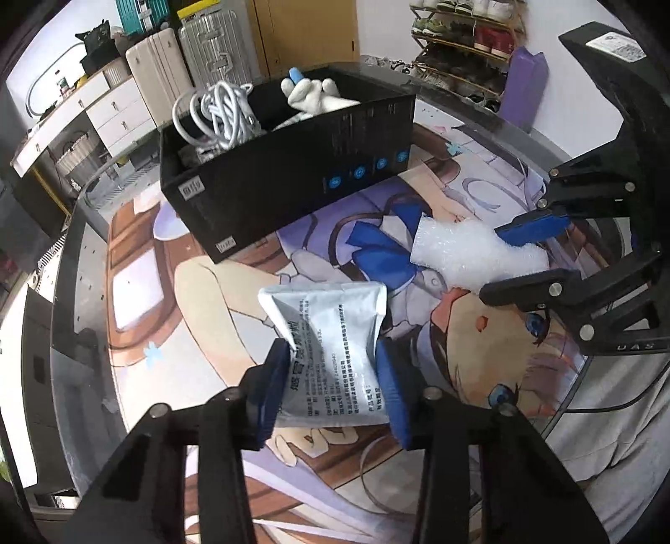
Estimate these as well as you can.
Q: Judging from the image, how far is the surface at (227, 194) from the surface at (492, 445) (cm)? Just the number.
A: 16.5
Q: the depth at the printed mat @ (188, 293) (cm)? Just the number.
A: 16.0
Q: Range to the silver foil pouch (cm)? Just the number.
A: 12.8
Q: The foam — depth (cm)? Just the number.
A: 13.1
